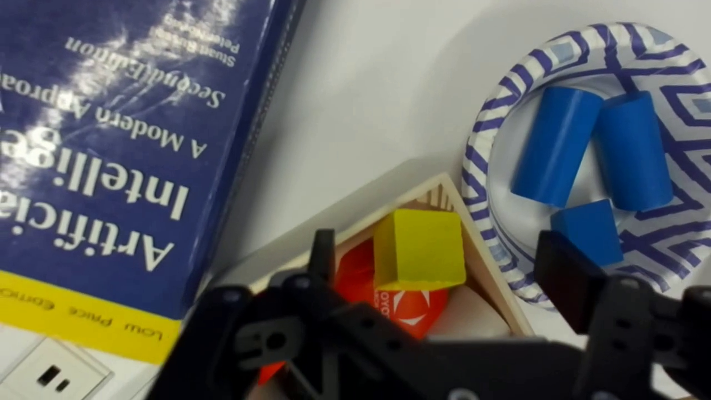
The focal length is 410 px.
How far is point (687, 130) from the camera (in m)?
0.223
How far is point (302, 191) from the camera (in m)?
0.240
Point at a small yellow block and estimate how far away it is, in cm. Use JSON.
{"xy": [418, 246], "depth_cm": 17.7}
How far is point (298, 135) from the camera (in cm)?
23.4
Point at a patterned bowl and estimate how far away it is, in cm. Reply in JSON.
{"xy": [608, 59], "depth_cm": 20.5}
